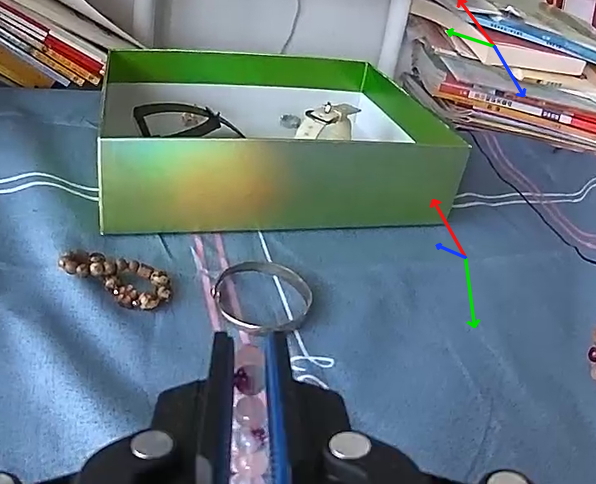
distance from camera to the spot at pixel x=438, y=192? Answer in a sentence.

The spot at pixel x=438, y=192 lies at roughly 15.6 inches from the camera.

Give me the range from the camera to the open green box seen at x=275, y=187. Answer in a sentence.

Relative to the camera, the open green box seen at x=275, y=187 sits at a depth of 13.7 inches.

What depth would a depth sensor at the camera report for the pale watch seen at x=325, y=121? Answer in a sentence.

The camera sees the pale watch seen at x=325, y=121 at a depth of 16.3 inches.

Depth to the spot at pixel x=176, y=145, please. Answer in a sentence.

Seen from the camera, the spot at pixel x=176, y=145 lies at a depth of 12.1 inches.

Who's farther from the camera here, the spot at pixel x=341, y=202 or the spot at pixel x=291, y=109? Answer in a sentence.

Seen from the camera, of the spot at pixel x=341, y=202 and the spot at pixel x=291, y=109 the further one is the spot at pixel x=291, y=109.

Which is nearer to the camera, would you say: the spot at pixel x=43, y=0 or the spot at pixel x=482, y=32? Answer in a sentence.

Of the spot at pixel x=43, y=0 and the spot at pixel x=482, y=32, the camera is closer to the spot at pixel x=43, y=0.

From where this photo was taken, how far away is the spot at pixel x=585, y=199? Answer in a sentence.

Seen from the camera, the spot at pixel x=585, y=199 lies at a depth of 20.4 inches.

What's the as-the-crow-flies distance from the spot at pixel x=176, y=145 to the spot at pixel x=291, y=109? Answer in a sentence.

A string stretched from the spot at pixel x=176, y=145 to the spot at pixel x=291, y=109 would measure 9.3 inches.

